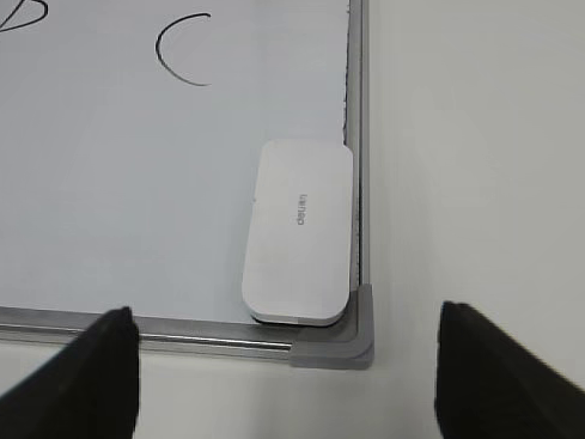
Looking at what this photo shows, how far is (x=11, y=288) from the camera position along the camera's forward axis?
356 millimetres

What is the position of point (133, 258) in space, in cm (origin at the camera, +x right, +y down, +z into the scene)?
(-10.0, 2.5, 36.8)

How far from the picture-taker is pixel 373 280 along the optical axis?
362 mm

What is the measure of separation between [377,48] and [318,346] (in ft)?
0.907

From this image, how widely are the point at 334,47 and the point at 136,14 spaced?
175mm

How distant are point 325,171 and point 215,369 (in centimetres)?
13.7

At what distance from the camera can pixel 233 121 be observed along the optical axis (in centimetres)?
43.9

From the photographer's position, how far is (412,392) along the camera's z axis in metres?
0.322

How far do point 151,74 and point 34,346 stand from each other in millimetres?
231

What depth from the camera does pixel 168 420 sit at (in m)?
0.313

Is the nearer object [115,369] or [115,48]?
[115,369]

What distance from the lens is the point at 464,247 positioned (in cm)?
37.6

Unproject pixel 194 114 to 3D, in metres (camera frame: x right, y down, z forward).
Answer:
(-0.074, -0.079, 0.443)

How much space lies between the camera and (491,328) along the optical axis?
105 mm

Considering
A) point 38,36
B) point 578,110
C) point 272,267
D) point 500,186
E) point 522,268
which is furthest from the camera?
point 38,36

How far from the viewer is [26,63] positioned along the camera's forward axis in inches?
18.76

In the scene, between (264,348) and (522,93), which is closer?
(264,348)

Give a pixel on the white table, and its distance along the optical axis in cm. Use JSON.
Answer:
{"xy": [504, 136], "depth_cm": 43.2}
